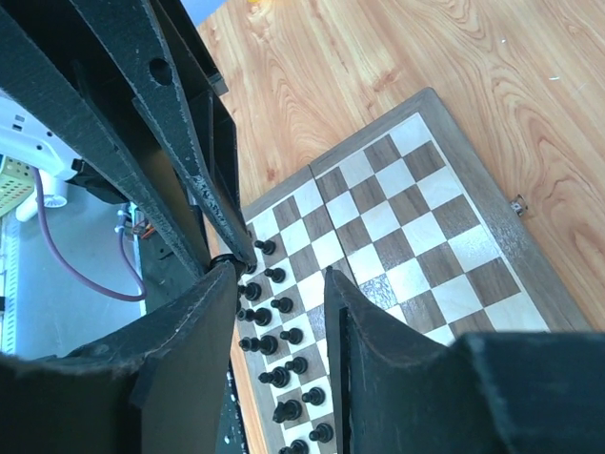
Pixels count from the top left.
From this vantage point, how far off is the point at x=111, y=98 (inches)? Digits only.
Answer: 6
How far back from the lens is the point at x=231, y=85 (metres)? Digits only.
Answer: 0.59
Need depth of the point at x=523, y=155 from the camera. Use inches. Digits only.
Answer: 14
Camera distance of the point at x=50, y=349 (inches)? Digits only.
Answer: 26
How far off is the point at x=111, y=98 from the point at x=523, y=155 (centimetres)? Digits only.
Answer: 33
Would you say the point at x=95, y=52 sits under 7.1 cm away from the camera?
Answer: no
